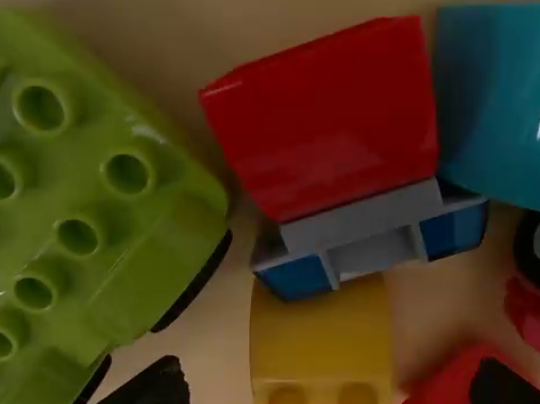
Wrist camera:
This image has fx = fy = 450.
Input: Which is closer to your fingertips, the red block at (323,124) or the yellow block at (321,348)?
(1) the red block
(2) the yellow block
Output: 2
